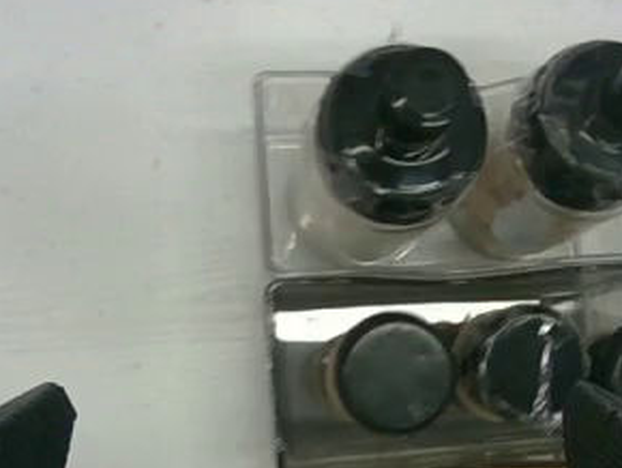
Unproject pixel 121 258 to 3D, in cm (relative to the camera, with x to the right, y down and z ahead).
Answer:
(-8.3, 1.1, 37.4)

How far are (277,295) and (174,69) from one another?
13.5 centimetres

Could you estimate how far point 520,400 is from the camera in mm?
270

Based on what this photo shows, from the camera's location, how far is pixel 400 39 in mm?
405

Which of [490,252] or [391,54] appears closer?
[391,54]

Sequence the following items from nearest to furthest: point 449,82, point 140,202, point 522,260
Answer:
point 449,82, point 522,260, point 140,202

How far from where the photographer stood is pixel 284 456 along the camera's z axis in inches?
11.88

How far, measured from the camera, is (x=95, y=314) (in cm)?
36.8

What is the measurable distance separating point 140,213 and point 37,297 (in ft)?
0.188

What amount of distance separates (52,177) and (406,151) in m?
0.181

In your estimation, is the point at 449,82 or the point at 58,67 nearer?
the point at 449,82

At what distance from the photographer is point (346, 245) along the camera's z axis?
1.038 feet

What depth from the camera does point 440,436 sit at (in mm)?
316

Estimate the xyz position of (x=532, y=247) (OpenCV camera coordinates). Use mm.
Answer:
(93, 6, 348)

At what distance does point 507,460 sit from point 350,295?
95 millimetres

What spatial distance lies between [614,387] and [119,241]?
0.714 feet

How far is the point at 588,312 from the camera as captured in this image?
32.7 centimetres

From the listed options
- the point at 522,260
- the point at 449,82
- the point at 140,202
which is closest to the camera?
the point at 449,82

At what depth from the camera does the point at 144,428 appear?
361 mm

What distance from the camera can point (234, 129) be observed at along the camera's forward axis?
1.278ft

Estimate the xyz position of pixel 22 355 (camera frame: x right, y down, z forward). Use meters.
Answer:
(-0.124, 0.053, 0.362)

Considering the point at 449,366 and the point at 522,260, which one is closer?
the point at 449,366

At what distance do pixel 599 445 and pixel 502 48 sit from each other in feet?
1.025
